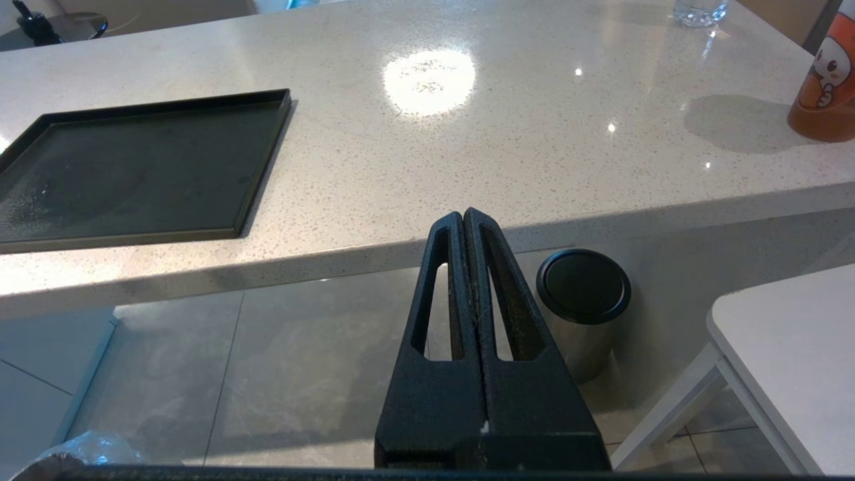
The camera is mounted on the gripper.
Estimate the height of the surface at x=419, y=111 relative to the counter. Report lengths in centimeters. 0.0
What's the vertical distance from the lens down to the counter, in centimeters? 28.9
